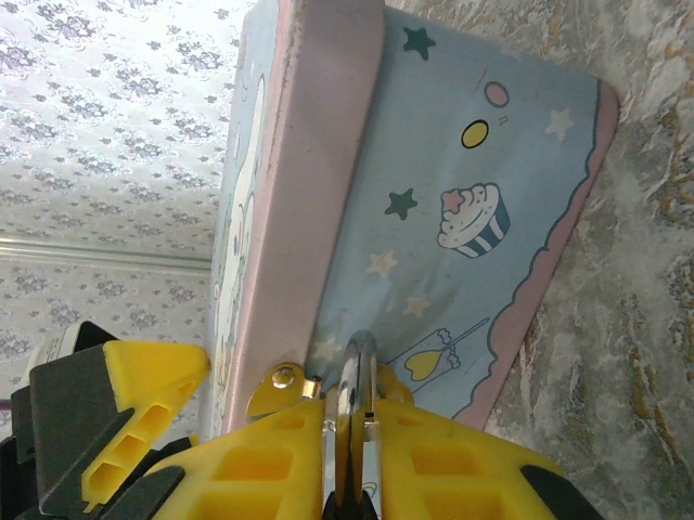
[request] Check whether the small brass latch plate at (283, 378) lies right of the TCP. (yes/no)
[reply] no
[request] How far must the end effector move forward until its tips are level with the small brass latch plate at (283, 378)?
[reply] 0.3 inches
